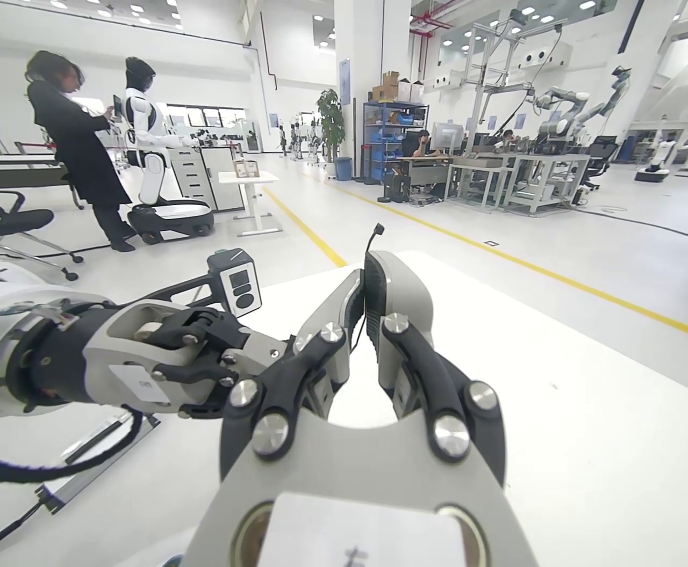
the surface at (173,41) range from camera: 197.7 inches
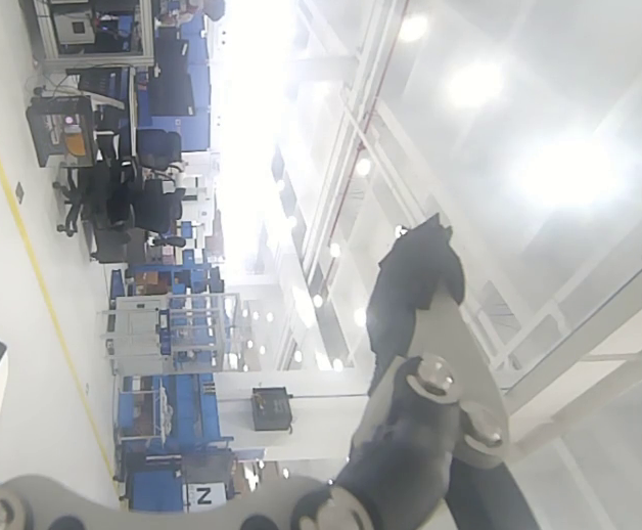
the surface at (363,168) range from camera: 280.9 inches
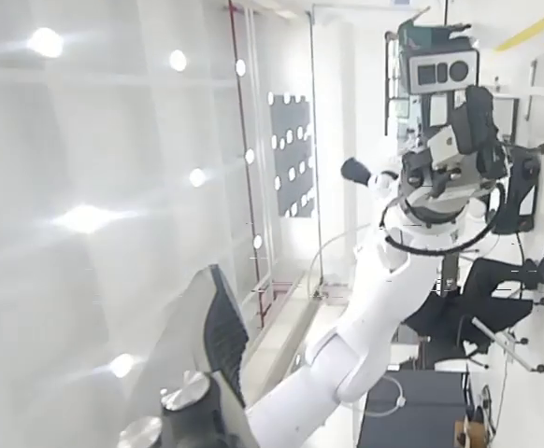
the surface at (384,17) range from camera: 280.2 inches
